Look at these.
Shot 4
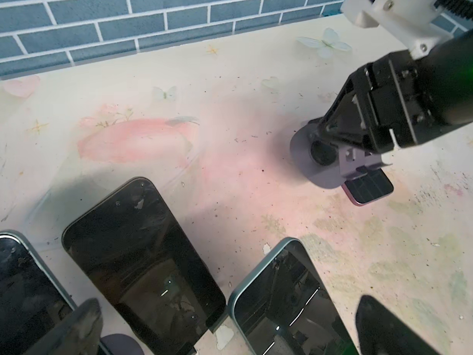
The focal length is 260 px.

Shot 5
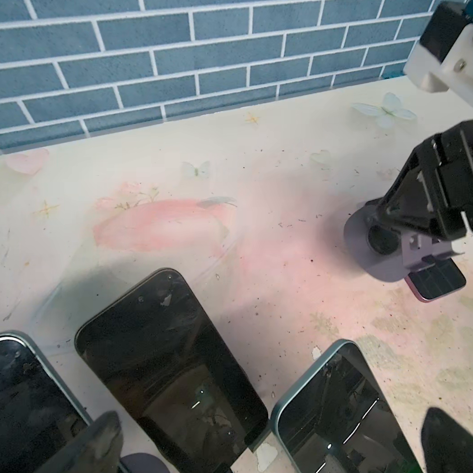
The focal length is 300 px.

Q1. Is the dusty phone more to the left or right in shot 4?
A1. left

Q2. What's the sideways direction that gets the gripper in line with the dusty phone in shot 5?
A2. left

